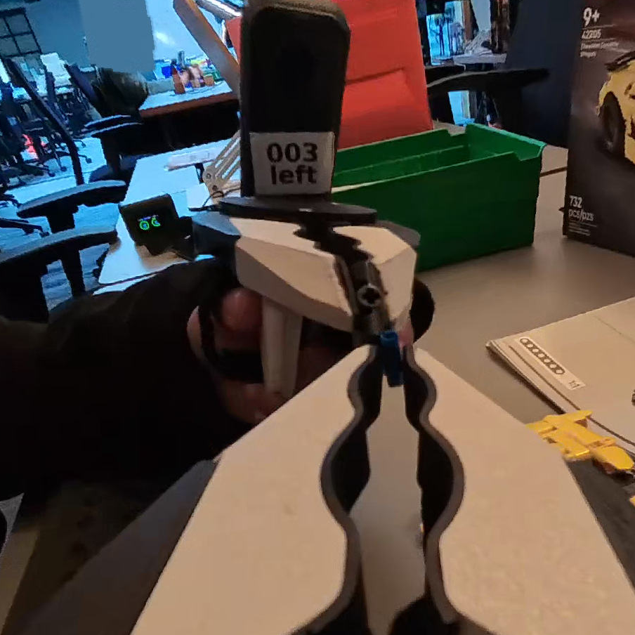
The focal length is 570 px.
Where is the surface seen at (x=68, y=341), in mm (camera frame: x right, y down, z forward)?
(-146, 20, 371)

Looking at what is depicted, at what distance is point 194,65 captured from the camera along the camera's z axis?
141.55 inches

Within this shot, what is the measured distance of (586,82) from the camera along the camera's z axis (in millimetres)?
545

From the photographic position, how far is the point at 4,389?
0.38 m

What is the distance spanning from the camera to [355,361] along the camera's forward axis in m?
0.12

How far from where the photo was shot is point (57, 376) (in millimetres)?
374

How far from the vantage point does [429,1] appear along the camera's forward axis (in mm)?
4155

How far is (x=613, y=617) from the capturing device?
0.195 feet

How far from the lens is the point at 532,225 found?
1.989ft

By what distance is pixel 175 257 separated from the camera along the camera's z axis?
86.2cm

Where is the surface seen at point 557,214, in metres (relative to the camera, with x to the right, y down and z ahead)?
(0.299, -0.120, 0.687)
